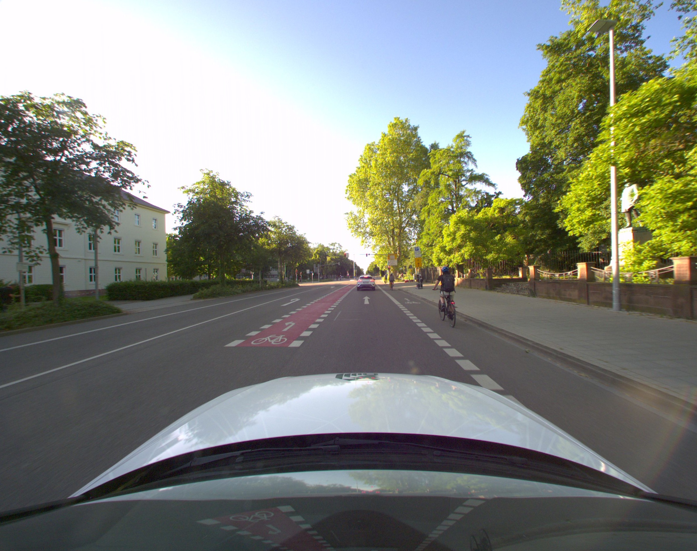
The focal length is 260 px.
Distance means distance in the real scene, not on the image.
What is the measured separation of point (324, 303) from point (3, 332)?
11.5m

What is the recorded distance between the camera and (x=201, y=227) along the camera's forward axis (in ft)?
82.1

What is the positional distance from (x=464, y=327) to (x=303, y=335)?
4.37m

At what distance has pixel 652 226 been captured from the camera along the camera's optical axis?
393 inches

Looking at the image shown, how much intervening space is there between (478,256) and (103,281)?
45137mm

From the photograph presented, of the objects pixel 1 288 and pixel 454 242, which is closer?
pixel 1 288

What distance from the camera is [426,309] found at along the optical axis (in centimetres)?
1093

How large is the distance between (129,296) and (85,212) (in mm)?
15931

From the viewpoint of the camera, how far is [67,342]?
6.84 meters

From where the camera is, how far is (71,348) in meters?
6.16

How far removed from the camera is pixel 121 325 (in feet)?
31.4

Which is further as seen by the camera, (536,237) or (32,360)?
(536,237)

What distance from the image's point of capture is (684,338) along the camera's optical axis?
4871 mm

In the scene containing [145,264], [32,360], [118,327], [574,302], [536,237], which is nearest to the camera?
[32,360]

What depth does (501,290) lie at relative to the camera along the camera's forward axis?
632 inches

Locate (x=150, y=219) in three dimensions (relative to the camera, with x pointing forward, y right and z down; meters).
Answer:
(41.16, -32.01, -8.47)

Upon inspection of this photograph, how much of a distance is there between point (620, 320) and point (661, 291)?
193cm

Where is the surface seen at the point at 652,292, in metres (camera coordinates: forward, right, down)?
(7.24, 8.30, 0.52)

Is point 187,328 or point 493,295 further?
point 493,295

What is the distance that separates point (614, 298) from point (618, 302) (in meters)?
0.15

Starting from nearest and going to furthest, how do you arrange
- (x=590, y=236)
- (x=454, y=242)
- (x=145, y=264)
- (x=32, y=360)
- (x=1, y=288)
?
(x=32, y=360) → (x=1, y=288) → (x=454, y=242) → (x=590, y=236) → (x=145, y=264)

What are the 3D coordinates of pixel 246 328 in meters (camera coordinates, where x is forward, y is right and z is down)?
(7.67, -3.16, 1.59)

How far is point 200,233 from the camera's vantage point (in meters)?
22.2
